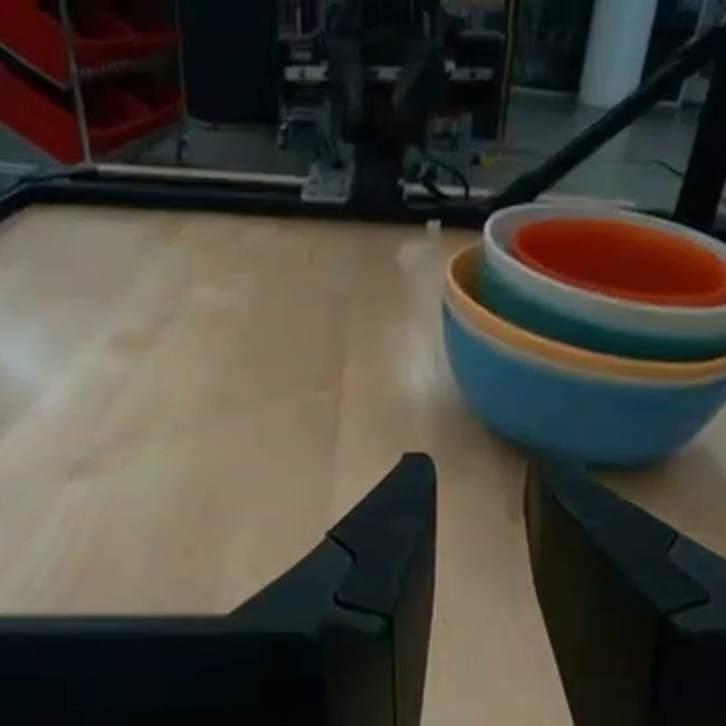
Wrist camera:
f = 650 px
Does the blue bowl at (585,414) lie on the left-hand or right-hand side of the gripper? right
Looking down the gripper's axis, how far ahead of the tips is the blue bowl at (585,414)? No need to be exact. about 8 in
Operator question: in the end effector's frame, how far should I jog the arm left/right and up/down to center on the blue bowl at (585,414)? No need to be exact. 3 in to the right and 3 in down
